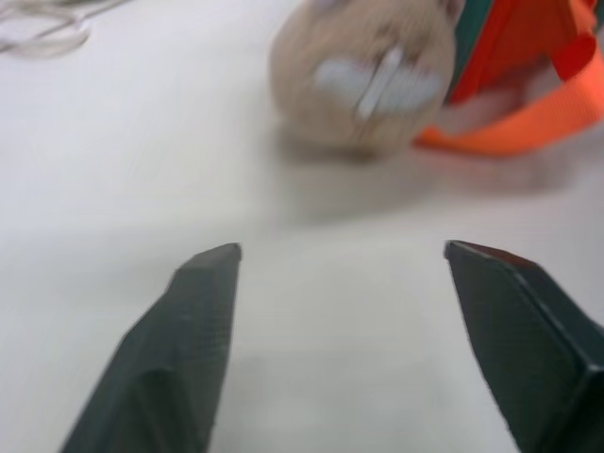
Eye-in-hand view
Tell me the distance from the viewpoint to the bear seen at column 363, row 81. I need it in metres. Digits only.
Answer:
0.159
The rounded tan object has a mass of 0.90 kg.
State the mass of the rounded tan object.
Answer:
0.90 kg
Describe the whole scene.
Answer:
A pale, smooth surface fills most of the view, with two dark gripper fingers reaching in from the bottom. Near the top are a blurry, rounded tan object with a light patch on it, and red, orange and green items beside it. A thin, light-coloured cord lies in the upper left corner.
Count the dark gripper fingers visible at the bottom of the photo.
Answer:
Two.
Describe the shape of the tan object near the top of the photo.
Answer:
It is rounded, almost like a ball.
